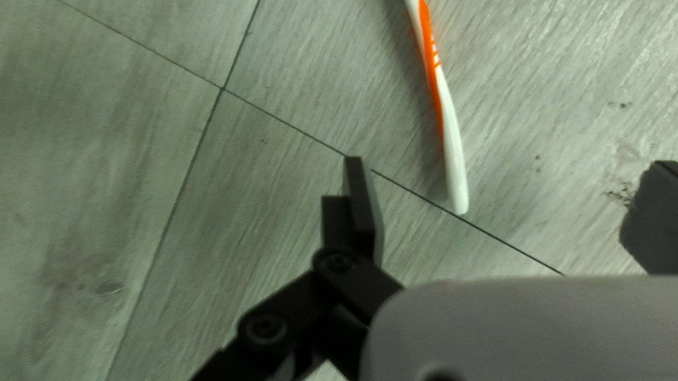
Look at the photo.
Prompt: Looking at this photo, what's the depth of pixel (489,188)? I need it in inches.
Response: 7.9 inches

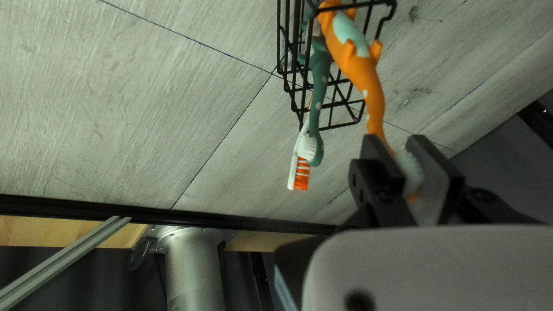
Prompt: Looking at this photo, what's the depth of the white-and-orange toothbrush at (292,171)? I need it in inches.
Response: 10.1 inches

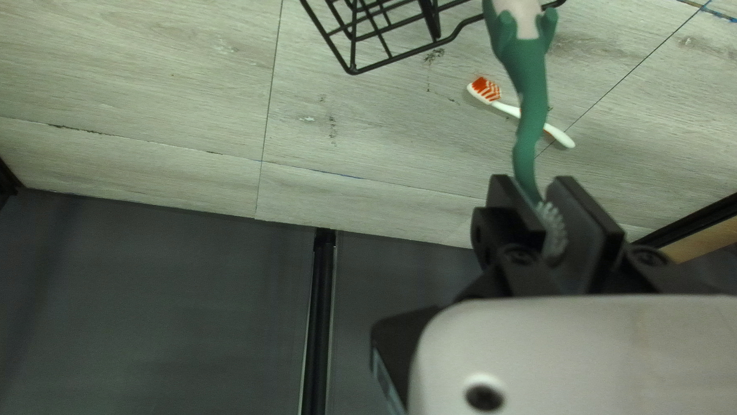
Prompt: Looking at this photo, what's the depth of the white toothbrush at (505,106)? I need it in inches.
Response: 15.7 inches

